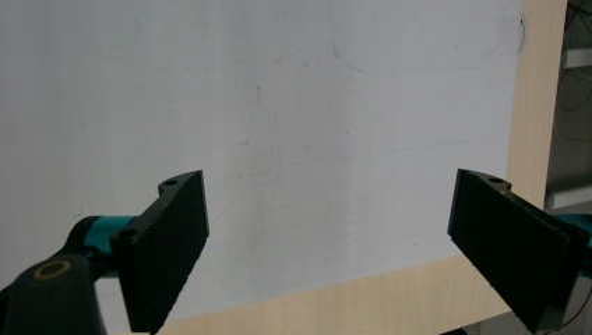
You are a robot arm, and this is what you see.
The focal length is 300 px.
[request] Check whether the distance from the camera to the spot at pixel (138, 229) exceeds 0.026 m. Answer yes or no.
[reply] Yes
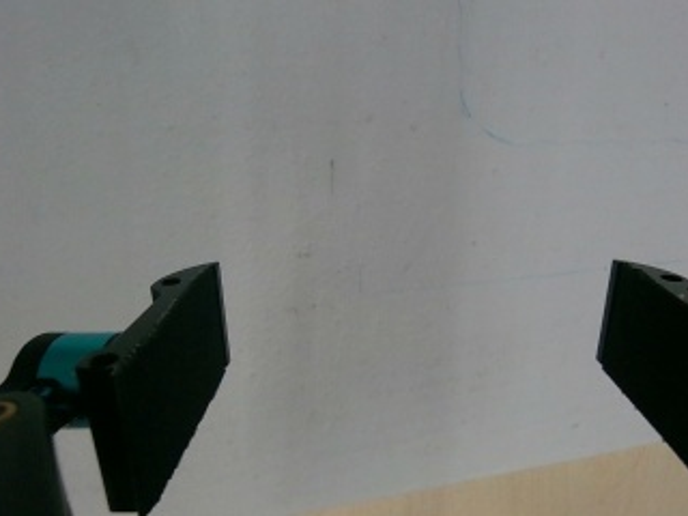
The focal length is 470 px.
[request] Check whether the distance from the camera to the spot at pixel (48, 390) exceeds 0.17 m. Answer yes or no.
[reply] No
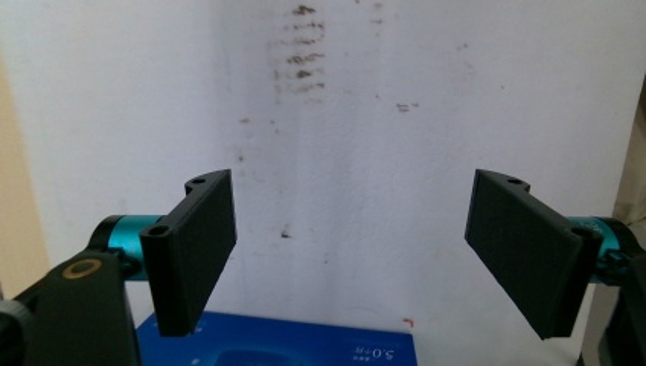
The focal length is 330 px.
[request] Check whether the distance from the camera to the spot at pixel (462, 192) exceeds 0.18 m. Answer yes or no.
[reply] Yes
